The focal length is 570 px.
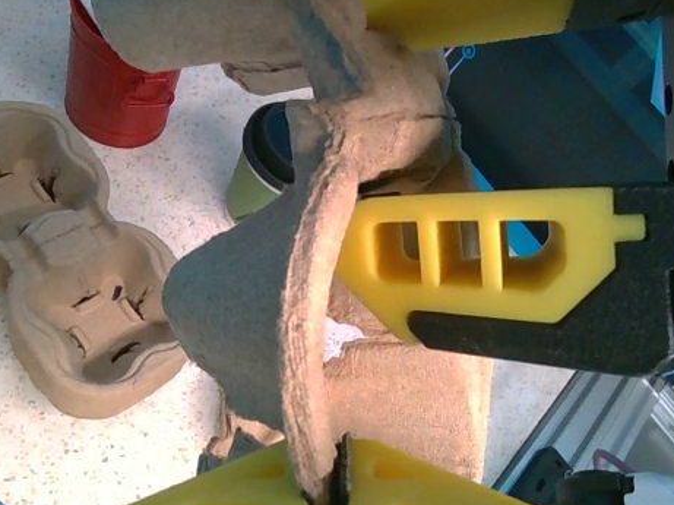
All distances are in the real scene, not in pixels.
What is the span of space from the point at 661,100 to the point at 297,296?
2.008 feet

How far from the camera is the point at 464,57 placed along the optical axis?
0.69 m

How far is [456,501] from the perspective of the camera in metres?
0.07

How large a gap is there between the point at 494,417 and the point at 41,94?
1.714ft

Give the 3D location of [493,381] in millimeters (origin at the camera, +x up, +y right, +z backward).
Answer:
(-134, 163, -594)

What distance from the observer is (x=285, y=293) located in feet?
0.23

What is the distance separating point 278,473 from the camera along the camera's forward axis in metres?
0.08

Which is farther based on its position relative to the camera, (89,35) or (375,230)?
(89,35)

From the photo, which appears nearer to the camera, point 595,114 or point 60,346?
point 60,346

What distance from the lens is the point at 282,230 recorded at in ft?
0.26

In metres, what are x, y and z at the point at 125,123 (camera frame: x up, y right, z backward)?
(0.111, -0.183, -0.486)

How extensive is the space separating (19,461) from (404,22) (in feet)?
1.30

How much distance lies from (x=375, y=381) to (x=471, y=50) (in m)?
0.61

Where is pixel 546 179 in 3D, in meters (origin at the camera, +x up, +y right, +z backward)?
(0.087, 0.248, -0.683)

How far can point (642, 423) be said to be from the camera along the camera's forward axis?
2.102ft

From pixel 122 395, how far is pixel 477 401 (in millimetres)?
244

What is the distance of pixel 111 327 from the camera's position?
1.249 ft

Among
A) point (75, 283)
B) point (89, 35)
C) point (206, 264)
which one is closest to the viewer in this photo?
point (206, 264)

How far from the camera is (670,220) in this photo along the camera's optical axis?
70mm

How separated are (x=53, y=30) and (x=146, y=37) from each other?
549mm

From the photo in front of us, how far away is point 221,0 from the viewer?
0.251 feet

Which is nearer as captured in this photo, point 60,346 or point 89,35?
point 60,346

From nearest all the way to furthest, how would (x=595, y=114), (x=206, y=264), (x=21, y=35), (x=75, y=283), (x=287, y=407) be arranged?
(x=287, y=407)
(x=206, y=264)
(x=75, y=283)
(x=21, y=35)
(x=595, y=114)
